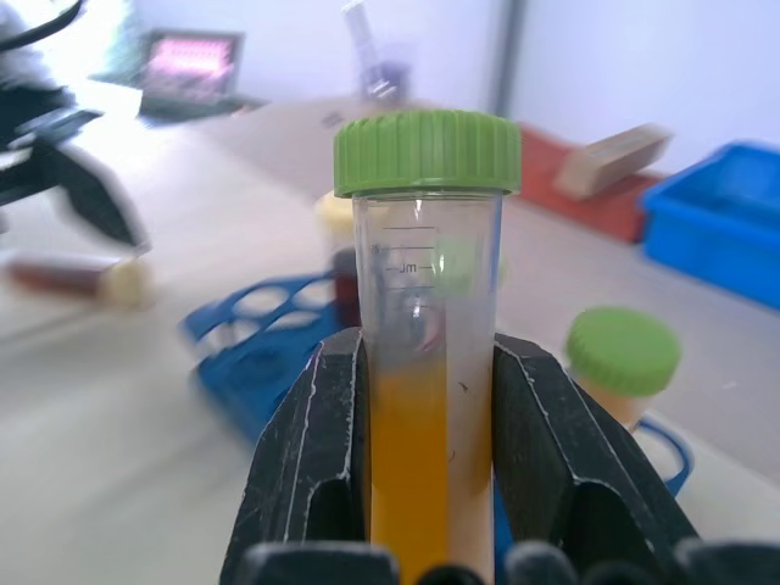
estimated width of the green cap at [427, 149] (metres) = 0.011
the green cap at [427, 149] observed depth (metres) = 0.073
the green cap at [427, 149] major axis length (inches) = 1.2
